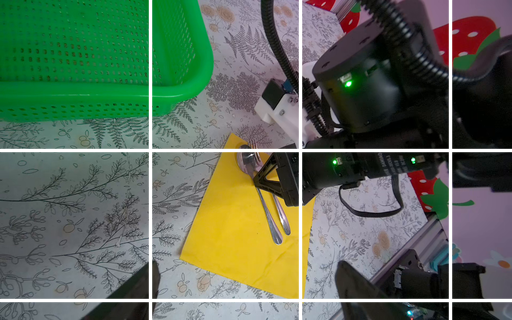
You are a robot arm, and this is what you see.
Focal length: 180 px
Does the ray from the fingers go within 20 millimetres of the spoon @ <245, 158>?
No

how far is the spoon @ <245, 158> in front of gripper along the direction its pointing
215 millimetres

